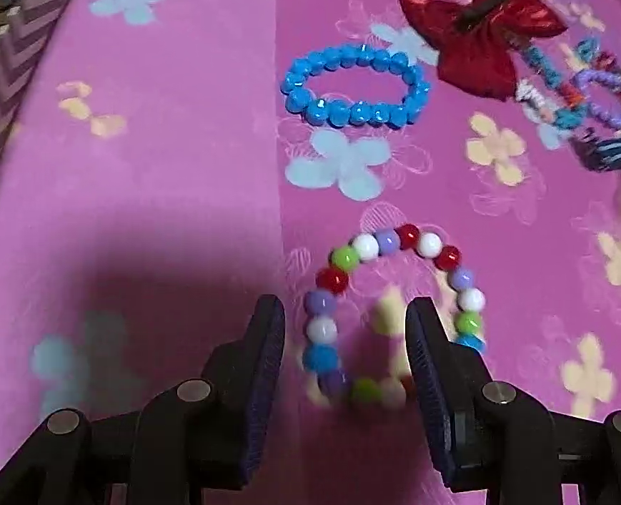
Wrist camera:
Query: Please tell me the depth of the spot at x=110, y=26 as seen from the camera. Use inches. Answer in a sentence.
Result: In camera coordinates, the spot at x=110, y=26 has a depth of 6.5 in.
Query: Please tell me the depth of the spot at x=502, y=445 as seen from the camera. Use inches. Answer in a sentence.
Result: In camera coordinates, the spot at x=502, y=445 has a depth of 2.5 in.
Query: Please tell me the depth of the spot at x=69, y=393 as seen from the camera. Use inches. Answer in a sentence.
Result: In camera coordinates, the spot at x=69, y=393 has a depth of 4.5 in.
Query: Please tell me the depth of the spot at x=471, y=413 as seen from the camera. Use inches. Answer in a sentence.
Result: In camera coordinates, the spot at x=471, y=413 has a depth of 2.9 in.
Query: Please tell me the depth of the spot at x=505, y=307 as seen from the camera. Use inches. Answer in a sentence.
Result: In camera coordinates, the spot at x=505, y=307 has a depth of 6.5 in.
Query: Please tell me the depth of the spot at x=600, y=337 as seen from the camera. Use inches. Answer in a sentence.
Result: In camera coordinates, the spot at x=600, y=337 has a depth of 6.9 in.
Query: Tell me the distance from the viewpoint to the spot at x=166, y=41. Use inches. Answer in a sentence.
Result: Looking through the camera, the spot at x=166, y=41 is about 6.7 in away.
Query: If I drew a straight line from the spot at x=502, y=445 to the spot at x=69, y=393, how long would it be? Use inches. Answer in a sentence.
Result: The distance of the spot at x=502, y=445 from the spot at x=69, y=393 is about 4.5 in.
